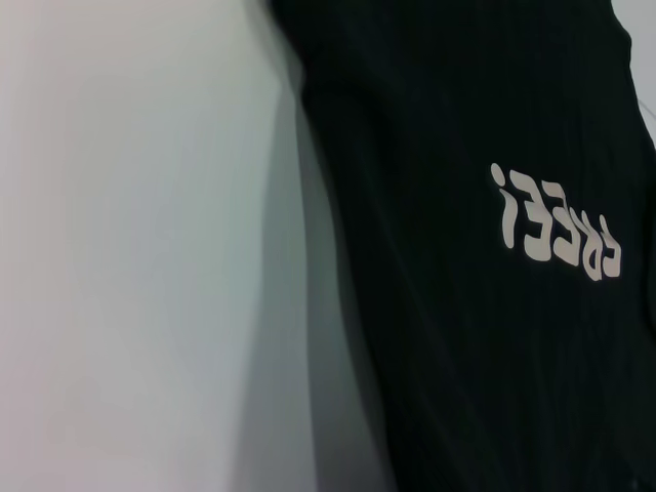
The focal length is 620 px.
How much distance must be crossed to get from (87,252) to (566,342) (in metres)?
0.27

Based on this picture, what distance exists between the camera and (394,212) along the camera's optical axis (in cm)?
24.6

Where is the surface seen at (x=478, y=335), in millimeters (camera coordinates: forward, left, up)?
(267, -67, -37)

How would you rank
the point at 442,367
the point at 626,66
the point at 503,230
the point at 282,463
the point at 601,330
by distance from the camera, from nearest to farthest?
the point at 282,463
the point at 442,367
the point at 503,230
the point at 601,330
the point at 626,66

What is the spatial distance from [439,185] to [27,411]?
192 millimetres

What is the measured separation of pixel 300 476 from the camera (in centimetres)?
18.5

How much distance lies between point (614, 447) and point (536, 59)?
9.83 inches

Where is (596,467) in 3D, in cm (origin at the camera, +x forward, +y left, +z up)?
(32.3, -14.1, -11.2)

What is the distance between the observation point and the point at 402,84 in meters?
0.27

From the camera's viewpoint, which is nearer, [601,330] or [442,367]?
[442,367]

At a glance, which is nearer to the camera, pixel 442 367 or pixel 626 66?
pixel 442 367

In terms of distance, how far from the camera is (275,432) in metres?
0.18

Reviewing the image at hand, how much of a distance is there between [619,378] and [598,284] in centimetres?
5.8

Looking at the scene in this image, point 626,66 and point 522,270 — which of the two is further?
point 626,66

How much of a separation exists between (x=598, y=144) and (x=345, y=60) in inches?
12.09

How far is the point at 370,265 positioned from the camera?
8.76 inches

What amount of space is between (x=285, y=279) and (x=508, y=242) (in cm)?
15.5

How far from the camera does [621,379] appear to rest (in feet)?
1.24

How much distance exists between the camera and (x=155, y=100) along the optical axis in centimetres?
18.3

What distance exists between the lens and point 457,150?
0.30 meters

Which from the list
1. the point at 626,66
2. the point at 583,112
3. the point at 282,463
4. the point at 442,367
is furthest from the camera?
the point at 626,66

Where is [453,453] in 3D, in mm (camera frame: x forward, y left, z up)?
(220, -46, -72)

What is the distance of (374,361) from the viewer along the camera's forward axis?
223 millimetres
